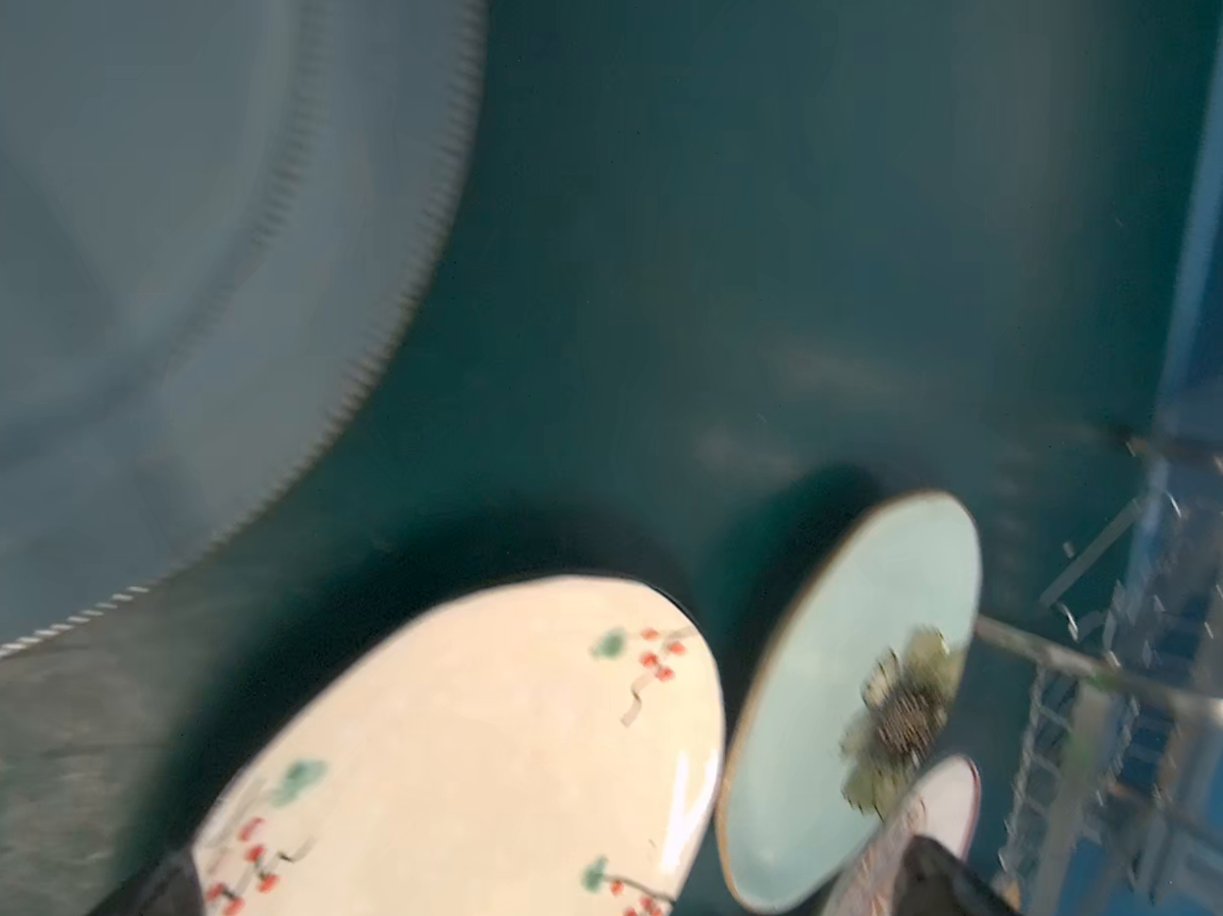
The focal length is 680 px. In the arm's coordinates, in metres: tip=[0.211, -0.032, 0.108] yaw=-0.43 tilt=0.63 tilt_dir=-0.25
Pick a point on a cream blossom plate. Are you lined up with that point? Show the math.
Cream blossom plate: pixel (449, 850)
Where the gripper would land, going straight down: (307, 584)
Error right in the image ≈ 0.032 m
Error up in the image ≈ -0.095 m
Image right, in the arm's axes = (cos(yaw), sin(yaw)) = (cos(-0.43), sin(-0.43)) = (0.909, -0.417)
Image up, in the arm's axes = (-sin(yaw), cos(yaw)) = (0.417, 0.909)
Move = error right × image right + error up × image up = 0.032 × (0.909, -0.417) + (-0.095) × (0.417, 0.909) = (-0.011, -0.100) m
Goal = tip + move = (0.211, -0.032) + (-0.011, -0.100) = (0.200, -0.132) m
Distance to move = √((-0.011)² + (-0.100)²) = 0.101 m
Lined up (within 0.02 m)? 0.101 ≥ 0.02, so no
